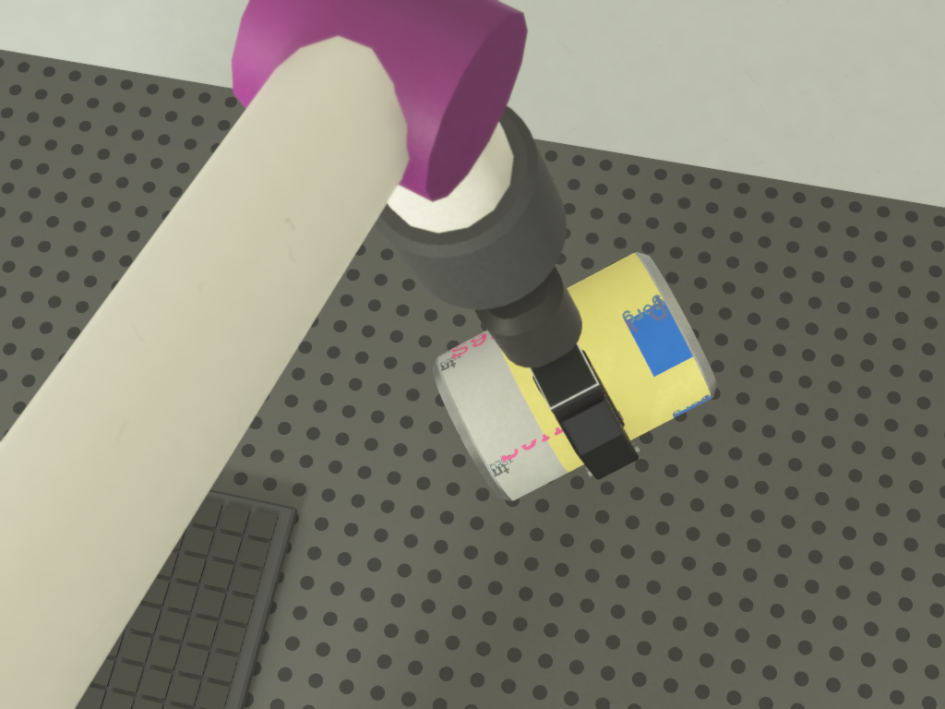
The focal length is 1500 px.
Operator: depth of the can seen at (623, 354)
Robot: 640 mm
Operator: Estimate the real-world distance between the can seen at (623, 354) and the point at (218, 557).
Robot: 429 mm
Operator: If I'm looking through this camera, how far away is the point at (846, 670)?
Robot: 962 mm
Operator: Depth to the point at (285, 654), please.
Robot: 969 mm
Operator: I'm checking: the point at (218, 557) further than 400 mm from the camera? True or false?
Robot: true
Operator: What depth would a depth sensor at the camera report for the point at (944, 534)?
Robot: 996 mm
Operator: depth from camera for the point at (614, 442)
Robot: 566 mm
